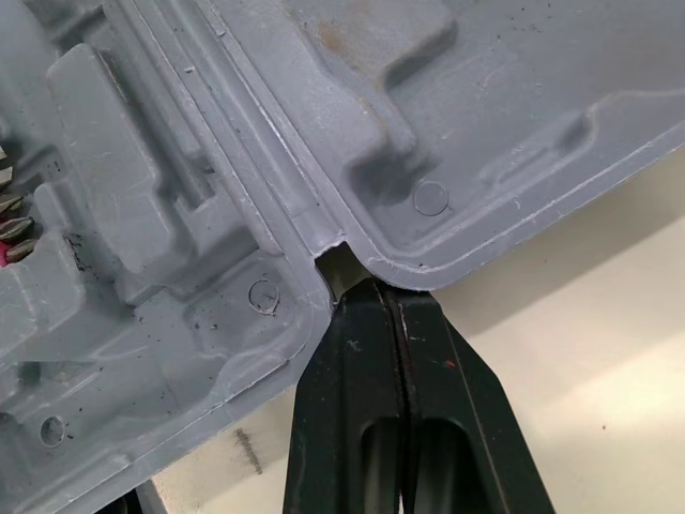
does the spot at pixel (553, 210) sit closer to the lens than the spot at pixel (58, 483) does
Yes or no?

yes

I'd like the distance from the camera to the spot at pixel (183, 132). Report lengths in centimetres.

roughly 10.2 centimeters

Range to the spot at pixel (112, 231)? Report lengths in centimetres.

roughly 10.4 centimeters

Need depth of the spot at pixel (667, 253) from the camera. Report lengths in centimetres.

roughly 9.1 centimeters

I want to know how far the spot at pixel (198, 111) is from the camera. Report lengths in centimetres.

roughly 9.8 centimeters

